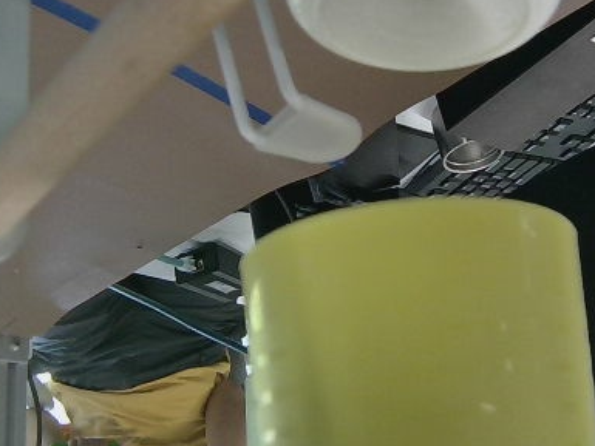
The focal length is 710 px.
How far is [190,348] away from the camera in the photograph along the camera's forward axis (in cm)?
157.9

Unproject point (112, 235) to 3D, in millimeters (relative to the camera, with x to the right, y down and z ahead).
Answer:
(-135, 8, 544)

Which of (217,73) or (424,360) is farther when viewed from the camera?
(217,73)

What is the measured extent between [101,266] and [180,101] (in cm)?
22.3

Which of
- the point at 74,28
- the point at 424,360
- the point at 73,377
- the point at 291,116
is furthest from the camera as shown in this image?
the point at 73,377

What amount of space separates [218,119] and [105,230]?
0.505ft

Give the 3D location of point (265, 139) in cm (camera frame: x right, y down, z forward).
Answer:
(-0.8, -2.1, 17.9)

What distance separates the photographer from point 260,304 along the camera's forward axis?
0.564 feet

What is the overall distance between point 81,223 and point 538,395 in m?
0.43

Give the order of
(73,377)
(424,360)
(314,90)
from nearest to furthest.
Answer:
(424,360) < (314,90) < (73,377)

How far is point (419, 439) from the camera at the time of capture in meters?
0.14

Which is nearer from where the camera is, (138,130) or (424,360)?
(424,360)

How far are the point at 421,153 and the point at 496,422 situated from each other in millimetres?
565

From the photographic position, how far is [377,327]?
146 millimetres

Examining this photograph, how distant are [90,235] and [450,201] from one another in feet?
1.40

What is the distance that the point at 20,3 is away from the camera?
0.649 ft

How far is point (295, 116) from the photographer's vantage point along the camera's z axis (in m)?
0.17

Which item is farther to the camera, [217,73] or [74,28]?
[217,73]

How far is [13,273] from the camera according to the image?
57.5cm

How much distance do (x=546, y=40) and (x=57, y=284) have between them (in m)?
0.42

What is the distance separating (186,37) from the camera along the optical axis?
0.372 ft

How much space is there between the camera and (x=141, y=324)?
60.26 inches

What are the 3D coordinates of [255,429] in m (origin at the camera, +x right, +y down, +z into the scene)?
(-0.010, 0.049, 0.176)
